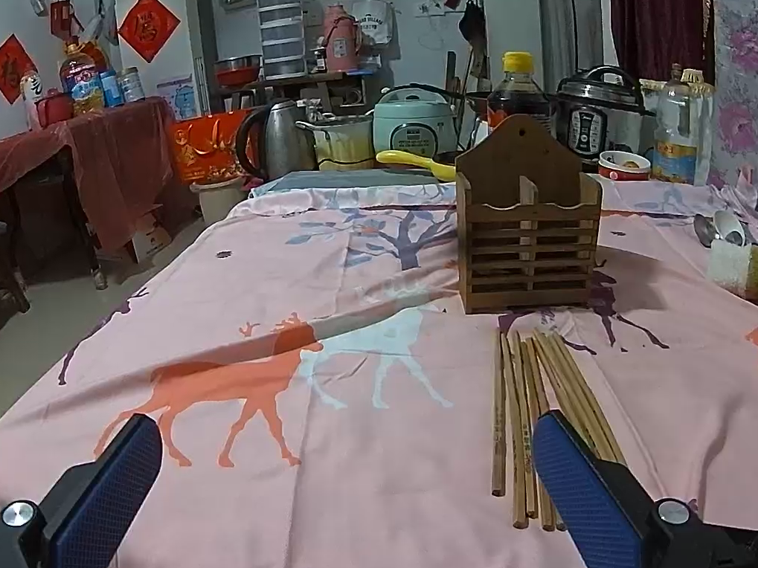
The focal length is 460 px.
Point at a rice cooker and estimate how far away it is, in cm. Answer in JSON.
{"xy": [411, 119], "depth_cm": 105.2}
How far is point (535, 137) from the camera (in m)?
0.439
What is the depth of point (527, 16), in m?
2.006
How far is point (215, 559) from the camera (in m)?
0.236
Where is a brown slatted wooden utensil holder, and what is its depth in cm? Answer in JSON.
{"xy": [527, 199], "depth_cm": 42.5}
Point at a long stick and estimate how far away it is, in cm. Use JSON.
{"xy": [498, 371], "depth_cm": 37.6}
